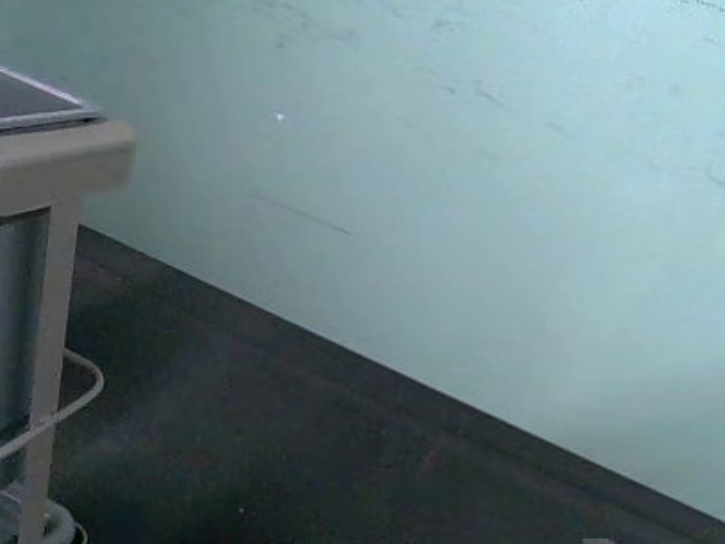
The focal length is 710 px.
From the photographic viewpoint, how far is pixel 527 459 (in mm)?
390

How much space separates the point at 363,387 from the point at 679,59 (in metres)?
0.409

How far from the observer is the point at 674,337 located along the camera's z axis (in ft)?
2.163

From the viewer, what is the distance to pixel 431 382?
76.9 centimetres

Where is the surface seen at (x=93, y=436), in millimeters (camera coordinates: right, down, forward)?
(-119, 73, 314)

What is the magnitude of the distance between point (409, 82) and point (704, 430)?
0.447 meters

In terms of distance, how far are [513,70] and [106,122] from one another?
0.519 metres

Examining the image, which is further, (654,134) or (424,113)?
(424,113)

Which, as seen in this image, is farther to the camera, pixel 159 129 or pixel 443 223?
pixel 159 129

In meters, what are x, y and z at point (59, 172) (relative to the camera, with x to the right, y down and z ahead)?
(-0.067, -0.022, 0.161)

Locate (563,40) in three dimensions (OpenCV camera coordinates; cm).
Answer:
(17.6, -20.3, 61.8)

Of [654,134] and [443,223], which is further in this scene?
[443,223]

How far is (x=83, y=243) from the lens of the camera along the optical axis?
1.493 feet

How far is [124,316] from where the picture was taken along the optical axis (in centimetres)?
40.1

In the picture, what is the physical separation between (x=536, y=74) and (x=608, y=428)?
36.3 cm

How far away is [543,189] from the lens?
2.173 ft

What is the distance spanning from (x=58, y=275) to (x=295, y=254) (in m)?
0.590

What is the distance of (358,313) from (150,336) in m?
0.398

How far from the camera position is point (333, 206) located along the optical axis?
74.3 cm

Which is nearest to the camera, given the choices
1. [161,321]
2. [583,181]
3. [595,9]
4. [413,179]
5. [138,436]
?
[138,436]

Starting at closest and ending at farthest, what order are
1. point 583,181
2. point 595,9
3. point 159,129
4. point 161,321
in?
point 161,321, point 595,9, point 583,181, point 159,129

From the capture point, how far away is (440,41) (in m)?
0.656

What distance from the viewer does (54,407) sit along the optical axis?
0.675ft
